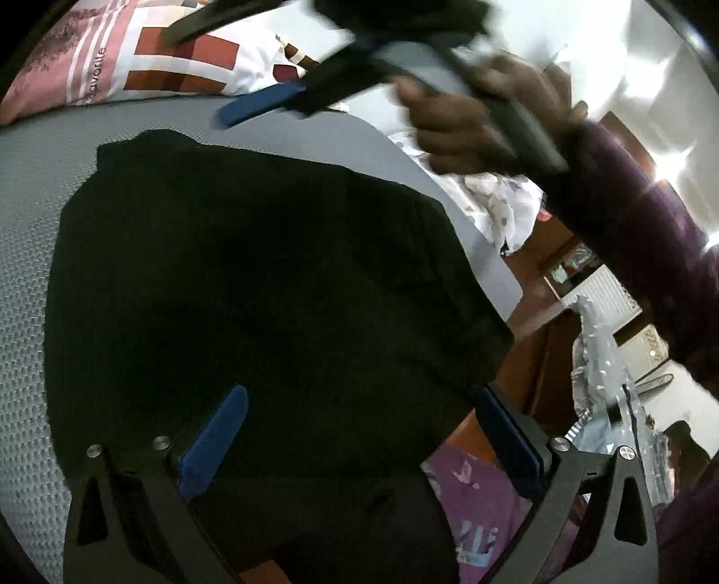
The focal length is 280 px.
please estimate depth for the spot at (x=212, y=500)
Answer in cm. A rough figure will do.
That's 9 centimetres.
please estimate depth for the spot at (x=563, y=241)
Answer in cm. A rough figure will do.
That's 289 centimetres.
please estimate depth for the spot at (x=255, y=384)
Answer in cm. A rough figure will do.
That's 13 centimetres.
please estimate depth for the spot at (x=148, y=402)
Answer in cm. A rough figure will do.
That's 9 centimetres.
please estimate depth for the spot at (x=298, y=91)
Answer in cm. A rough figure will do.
That's 13 centimetres.
